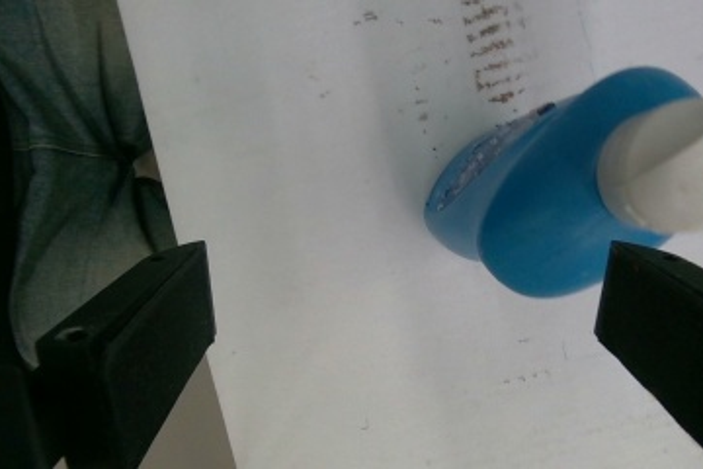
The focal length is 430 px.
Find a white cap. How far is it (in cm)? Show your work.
Position in the image: (692, 153)
Endpoints: (688, 100), (688, 229)
Apparent size = 229 - 100 = 129 px
Real size: about 3.2 cm
Distance from the camera = focal length * real size / apparent size = 430 * 3.2 / 129 = 10.7 cm
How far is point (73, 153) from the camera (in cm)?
40.8
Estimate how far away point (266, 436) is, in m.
0.311
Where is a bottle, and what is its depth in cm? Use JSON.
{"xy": [631, 163], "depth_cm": 10.9}
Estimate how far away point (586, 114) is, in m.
0.129
